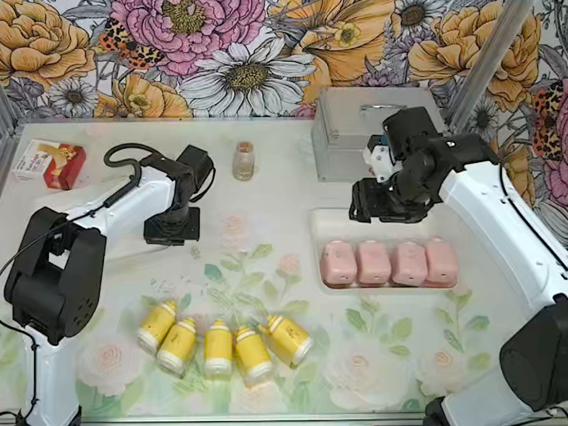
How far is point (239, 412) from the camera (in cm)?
80.1
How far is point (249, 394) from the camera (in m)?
0.82
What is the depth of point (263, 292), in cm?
93.9
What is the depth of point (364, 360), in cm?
85.2
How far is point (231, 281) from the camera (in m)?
0.95
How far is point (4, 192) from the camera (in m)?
1.09
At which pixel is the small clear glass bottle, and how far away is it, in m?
(244, 154), 1.056 m
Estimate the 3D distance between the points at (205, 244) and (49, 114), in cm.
58.3
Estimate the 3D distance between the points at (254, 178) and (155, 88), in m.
0.34
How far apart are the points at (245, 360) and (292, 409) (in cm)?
12.4
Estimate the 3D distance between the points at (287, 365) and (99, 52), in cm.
78.9
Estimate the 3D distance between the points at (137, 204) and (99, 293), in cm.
12.1
